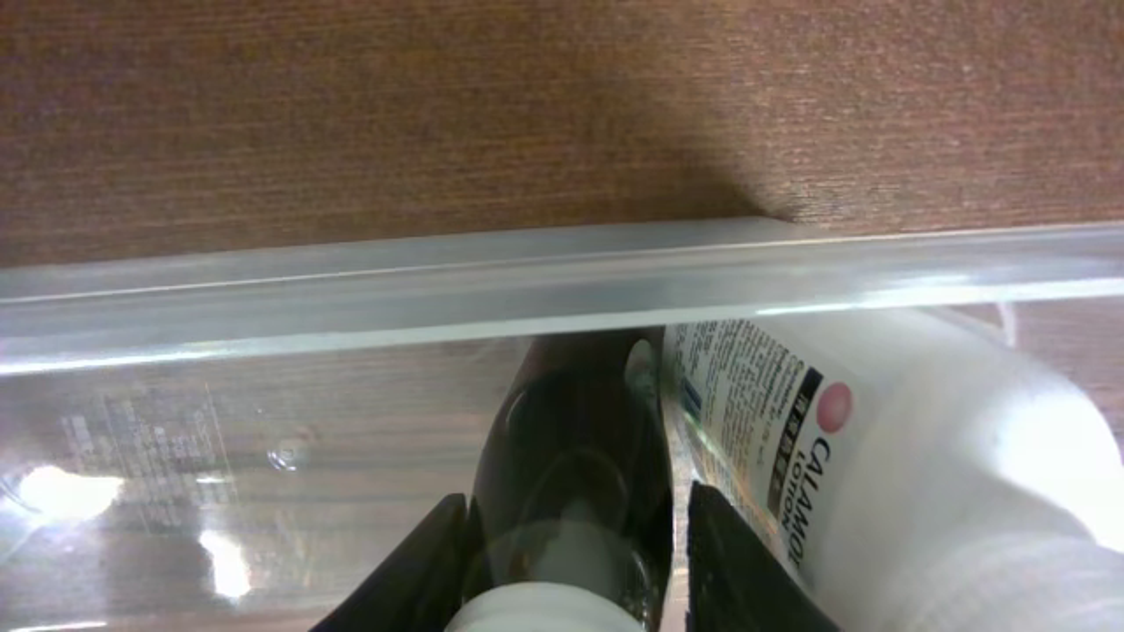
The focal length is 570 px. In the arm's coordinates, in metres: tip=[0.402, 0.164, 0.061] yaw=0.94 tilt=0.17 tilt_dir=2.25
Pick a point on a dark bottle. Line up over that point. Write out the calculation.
Dark bottle: at (571, 441)
Where the gripper would land: (547, 373)
Error right in the picture ≈ 0.002 m
Error up in the picture ≈ 0.014 m (measured in the arm's xy plane; from this camera angle, the point appears below the landing spot)
Picture right, in the arm's axes = (cos(yaw), sin(yaw)) = (cos(0.94), sin(0.94)) = (0.590, 0.808)
Picture up, in the arm's axes = (-sin(yaw), cos(yaw)) = (-0.808, 0.590)
Move = error right · picture right + error up · picture up = 0.002 · (0.590, 0.808) + 0.014 · (-0.808, 0.590) = (-0.010, 0.010) m
Target = tip + move = (0.402, 0.164) + (-0.010, 0.010) = (0.392, 0.174) m
Length of the move = √((-0.010)² + 0.010²) = 0.014 m
Lined up to begin with (within 0.02 m)? 0.014 < 0.02, so yes
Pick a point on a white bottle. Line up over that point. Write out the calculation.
White bottle: at (896, 474)
Where the gripper would land: (547, 373)
Error right in the picture ≈ 0.037 m
Error up in the picture ≈ 0.024 m (measured in the arm's xy plane; from this camera angle, the point appears below the landing spot)
Picture right, in the arm's axes = (cos(yaw), sin(yaw)) = (cos(0.94), sin(0.94)) = (0.590, 0.808)
Picture up, in the arm's axes = (-sin(yaw), cos(yaw)) = (-0.808, 0.590)
Move = error right · picture right + error up · picture up = 0.037 · (0.590, 0.808) + 0.024 · (-0.808, 0.590) = (0.002, 0.044) m
Target = tip + move = (0.402, 0.164) + (0.002, 0.044) = (0.404, 0.208) m
Length of the move = √(0.002² + 0.044²) = 0.044 m
Lined up to begin with (within 0.02 m)? 0.044 ≥ 0.02, so no
